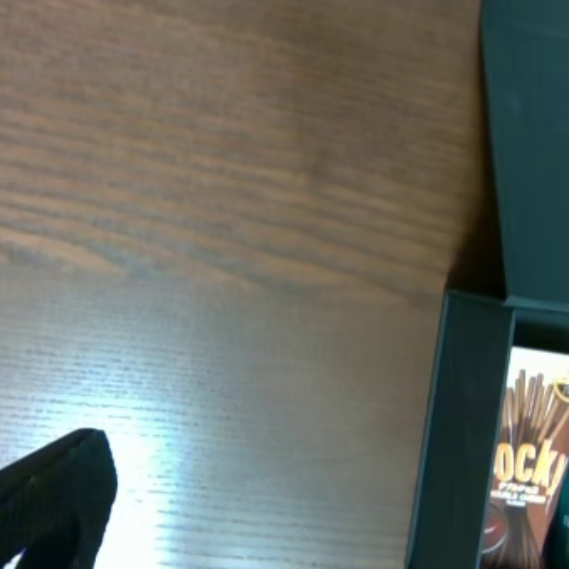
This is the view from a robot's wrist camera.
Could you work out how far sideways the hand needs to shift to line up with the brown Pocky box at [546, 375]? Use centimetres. Right: 10.9 centimetres
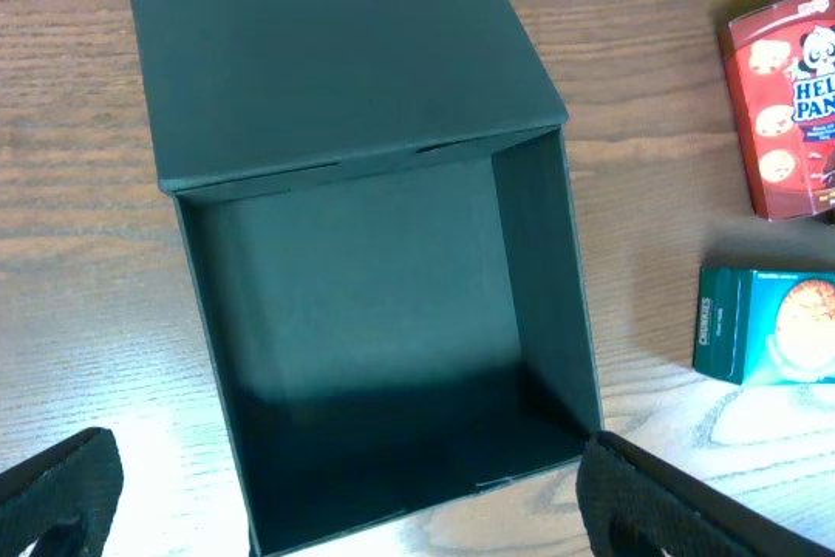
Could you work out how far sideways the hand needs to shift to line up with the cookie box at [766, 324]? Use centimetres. Right: 28.2 centimetres
